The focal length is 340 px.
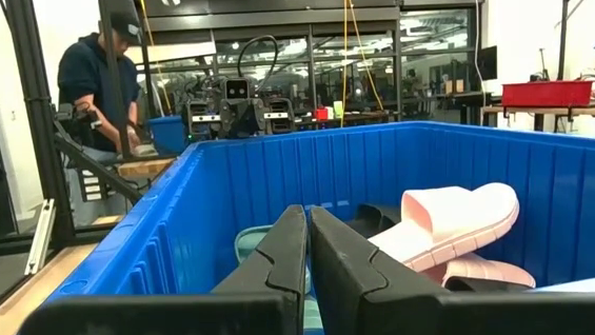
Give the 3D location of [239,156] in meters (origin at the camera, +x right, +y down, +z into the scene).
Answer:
(-0.107, -0.020, 0.627)

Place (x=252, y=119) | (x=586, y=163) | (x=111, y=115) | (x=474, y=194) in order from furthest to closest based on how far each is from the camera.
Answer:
(x=111, y=115) → (x=252, y=119) → (x=474, y=194) → (x=586, y=163)

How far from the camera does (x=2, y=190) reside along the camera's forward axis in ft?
9.771

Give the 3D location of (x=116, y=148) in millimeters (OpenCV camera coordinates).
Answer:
(-1060, -114, 1952)

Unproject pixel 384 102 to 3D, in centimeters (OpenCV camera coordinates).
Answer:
(135.2, -101.0, 540.0)

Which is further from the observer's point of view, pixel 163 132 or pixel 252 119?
pixel 163 132

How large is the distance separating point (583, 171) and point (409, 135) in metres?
0.329

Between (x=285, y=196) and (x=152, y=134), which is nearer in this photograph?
(x=285, y=196)

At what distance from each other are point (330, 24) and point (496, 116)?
270.5cm

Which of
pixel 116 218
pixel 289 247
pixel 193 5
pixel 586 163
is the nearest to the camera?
pixel 289 247

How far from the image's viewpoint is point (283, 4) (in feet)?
16.758

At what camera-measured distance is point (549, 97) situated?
10.422 ft

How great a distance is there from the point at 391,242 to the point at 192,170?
0.259 meters

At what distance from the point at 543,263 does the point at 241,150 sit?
465 mm

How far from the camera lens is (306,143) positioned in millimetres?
649

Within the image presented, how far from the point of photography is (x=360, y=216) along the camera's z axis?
0.653m

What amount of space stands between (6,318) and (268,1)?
5.360 m

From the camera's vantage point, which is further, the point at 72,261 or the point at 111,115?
the point at 111,115

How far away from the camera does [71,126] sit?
1.694 m

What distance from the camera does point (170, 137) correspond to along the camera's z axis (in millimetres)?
1985

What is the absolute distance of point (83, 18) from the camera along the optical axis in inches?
141.90

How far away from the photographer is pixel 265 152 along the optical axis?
63.5cm

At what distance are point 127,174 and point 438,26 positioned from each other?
528.5cm
